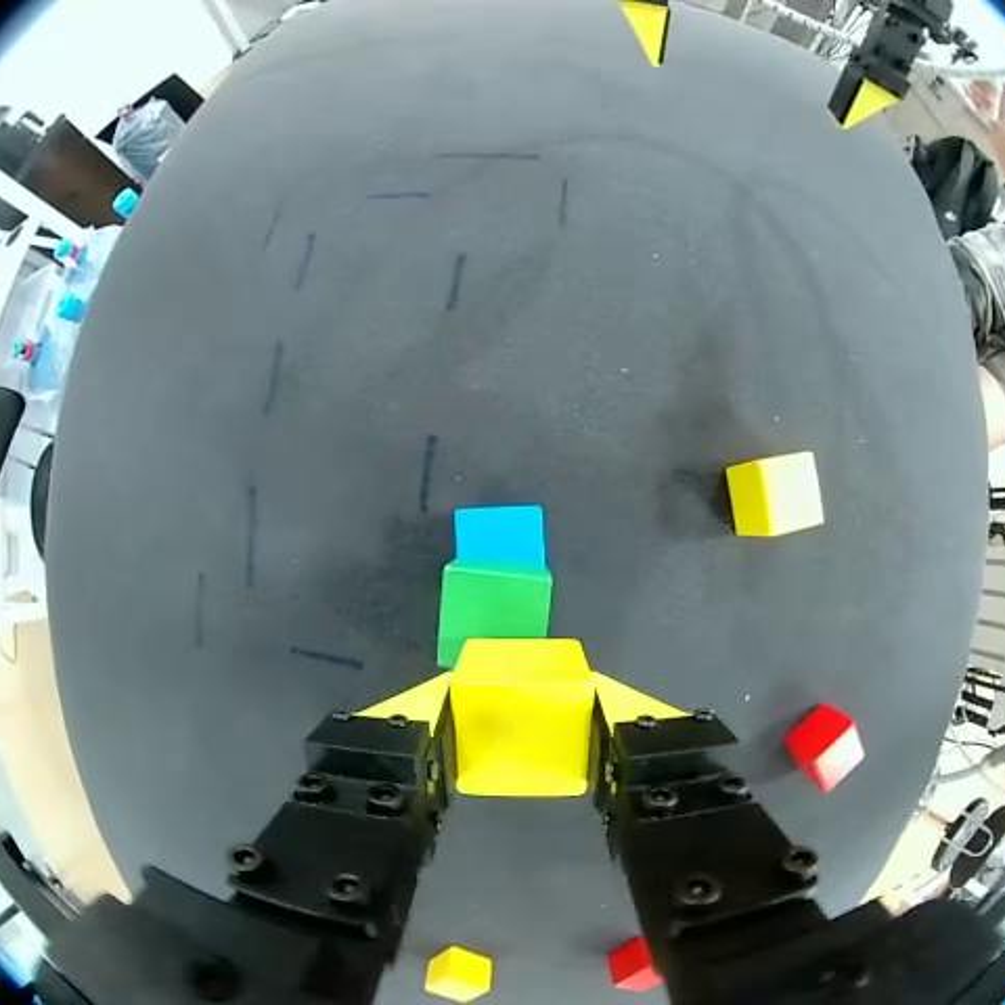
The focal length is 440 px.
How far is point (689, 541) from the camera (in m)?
0.180
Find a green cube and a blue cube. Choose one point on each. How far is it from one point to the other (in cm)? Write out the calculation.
Green cube: at (488, 601), depth ≈ 12.4 cm
Blue cube: at (493, 534), depth ≈ 15.2 cm
Gap in the image plane ≈ 1.8 cm
Depth gap = 15.2 − 12.4 = 2.8 cm
Straight-line distance = √(gap in the image plane² + depth gap²) = √(1.8² + 2.8²) = 3.3 cm
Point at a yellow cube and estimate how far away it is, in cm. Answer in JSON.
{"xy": [773, 490], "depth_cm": 15.1}
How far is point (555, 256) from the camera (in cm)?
18.4
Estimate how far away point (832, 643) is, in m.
0.179
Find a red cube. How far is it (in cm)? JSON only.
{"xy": [823, 744], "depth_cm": 15.2}
